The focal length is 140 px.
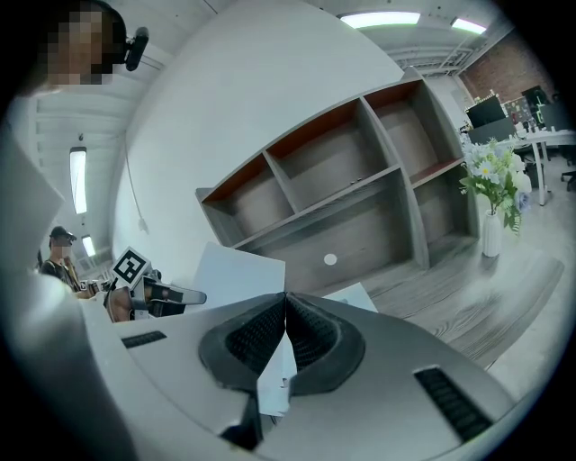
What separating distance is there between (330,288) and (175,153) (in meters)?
1.087

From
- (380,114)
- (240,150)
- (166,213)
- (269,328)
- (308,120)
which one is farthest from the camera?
(166,213)

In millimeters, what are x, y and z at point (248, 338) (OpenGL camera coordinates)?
(-22, -62, -63)

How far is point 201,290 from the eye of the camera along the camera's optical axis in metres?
0.249

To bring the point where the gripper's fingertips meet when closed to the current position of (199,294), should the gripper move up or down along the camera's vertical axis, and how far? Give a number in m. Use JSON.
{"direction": "down", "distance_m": 0.082}

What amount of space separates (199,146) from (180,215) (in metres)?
0.418

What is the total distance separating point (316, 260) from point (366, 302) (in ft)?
0.845

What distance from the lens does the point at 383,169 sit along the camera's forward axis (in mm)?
361

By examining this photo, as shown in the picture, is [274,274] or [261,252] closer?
[274,274]

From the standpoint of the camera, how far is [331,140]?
0.413 m

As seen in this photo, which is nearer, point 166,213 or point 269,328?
point 269,328

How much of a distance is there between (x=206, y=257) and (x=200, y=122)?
69.6 centimetres

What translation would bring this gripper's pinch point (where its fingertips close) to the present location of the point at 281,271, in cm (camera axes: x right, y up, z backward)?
(-1.1, -5.6, -22.6)

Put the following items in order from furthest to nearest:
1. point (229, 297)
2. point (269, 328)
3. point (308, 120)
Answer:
point (308, 120) → point (229, 297) → point (269, 328)

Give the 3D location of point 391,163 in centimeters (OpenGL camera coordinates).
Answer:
(28.4, 17.9, -30.0)

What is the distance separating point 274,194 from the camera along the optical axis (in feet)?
1.698

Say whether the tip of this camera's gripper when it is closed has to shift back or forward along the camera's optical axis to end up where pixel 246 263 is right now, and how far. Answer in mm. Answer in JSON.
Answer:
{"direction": "forward", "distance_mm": 207}

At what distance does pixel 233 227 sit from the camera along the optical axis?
566 mm

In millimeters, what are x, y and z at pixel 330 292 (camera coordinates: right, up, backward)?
(168, -256, -502)

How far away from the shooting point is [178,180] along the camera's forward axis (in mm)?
634

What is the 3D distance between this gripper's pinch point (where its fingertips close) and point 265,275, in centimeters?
22.3

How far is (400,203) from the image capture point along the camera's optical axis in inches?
13.91

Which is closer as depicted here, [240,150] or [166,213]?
[240,150]

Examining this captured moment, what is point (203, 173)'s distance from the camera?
0.574 meters

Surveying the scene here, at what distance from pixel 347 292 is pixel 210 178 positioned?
730mm

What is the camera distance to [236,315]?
2.71 inches

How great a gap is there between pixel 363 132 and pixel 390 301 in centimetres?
53.2
